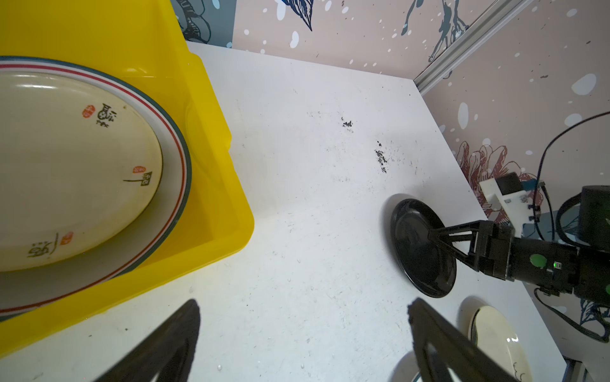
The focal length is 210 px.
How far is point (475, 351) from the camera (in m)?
0.07
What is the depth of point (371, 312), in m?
0.29
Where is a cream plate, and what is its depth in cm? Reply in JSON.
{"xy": [81, 162], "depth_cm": 18.5}
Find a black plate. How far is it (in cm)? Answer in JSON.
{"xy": [429, 267], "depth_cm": 36.4}
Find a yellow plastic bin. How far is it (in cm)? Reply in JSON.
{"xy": [121, 37], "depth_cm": 21.3}
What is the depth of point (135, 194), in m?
0.19
